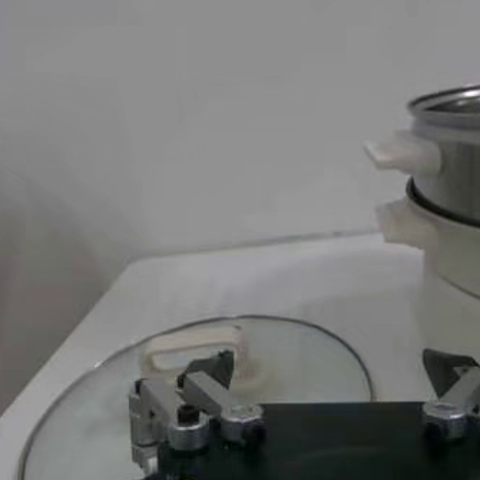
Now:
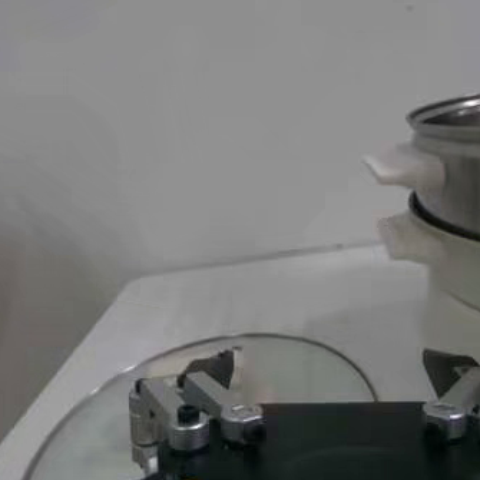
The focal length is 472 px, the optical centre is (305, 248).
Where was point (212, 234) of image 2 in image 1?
[213, 218]
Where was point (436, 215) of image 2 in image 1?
[431, 200]
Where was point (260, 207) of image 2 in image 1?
[260, 192]
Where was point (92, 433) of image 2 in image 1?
[92, 405]
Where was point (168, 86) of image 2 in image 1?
[172, 69]
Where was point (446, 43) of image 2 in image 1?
[449, 34]
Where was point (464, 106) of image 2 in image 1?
[465, 97]
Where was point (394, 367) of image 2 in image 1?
[388, 350]
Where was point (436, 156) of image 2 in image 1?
[433, 142]
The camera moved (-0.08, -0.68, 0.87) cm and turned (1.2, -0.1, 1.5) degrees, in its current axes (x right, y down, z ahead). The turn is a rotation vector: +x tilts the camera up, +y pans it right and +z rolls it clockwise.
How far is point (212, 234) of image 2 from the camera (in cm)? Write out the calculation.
Match in image 1: (213, 218)
Lens distortion: small
Corrected for the turn = (213, 218) rotated by (-1.2, 0.1, -1.5) degrees = (213, 230)
Shift in y = 230 - 234 = -4 px, too small to triangulate
Depth ≈ 73.0 cm
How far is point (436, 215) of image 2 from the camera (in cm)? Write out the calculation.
Match in image 1: (431, 200)
Lens distortion: small
Corrected for the turn = (431, 200) rotated by (-1.2, 0.1, -1.5) degrees = (430, 207)
Shift in y = 207 - 215 = -8 px, too small to triangulate
Depth ≈ 35.0 cm
